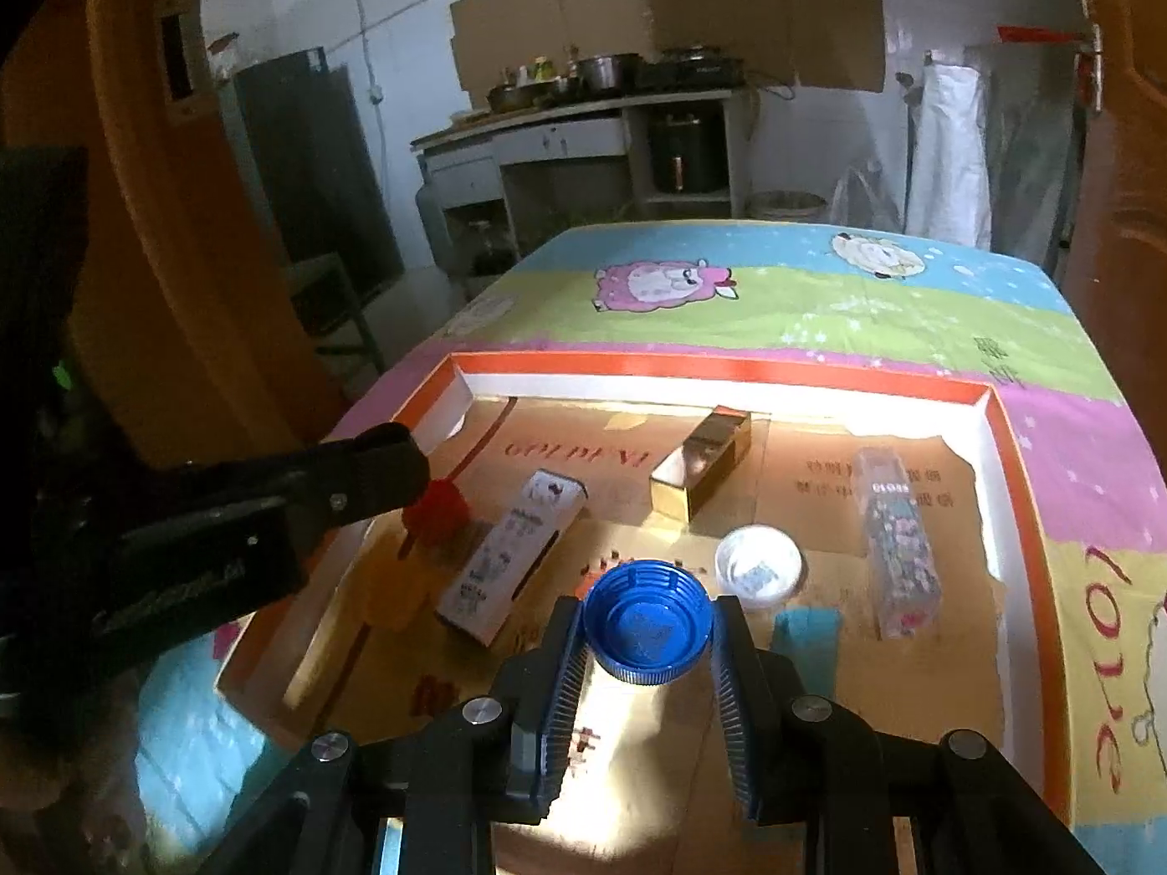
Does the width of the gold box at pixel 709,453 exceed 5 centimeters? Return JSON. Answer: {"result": false}
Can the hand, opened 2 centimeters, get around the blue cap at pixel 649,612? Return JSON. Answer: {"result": false}
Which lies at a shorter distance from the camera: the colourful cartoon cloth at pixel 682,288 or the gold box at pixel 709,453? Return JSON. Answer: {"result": "gold box"}
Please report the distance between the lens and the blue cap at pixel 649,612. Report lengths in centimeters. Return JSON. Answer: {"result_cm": 12.6}
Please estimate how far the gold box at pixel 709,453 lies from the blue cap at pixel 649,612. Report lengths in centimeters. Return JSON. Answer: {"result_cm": 10.2}
